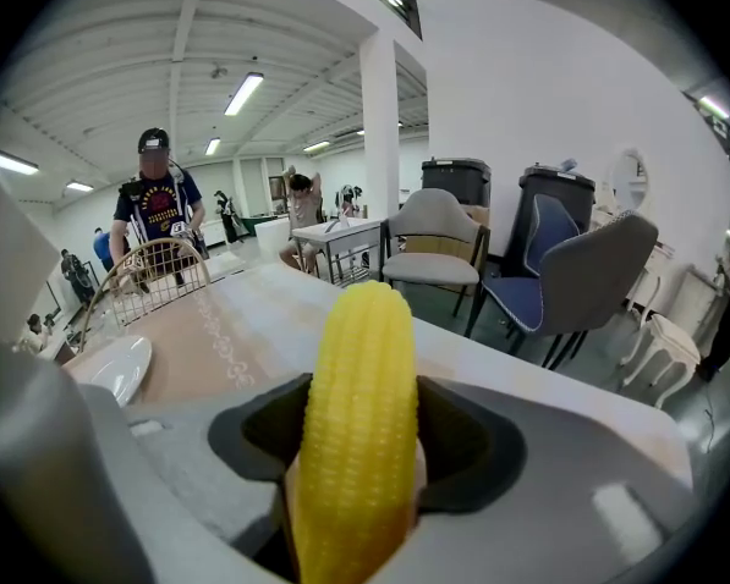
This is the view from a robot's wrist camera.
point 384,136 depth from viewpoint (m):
1.2
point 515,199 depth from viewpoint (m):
1.5
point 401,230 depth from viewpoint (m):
1.0
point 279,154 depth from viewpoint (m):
4.6
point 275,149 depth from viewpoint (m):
4.5
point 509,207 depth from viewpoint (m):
1.6
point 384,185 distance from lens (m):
1.5
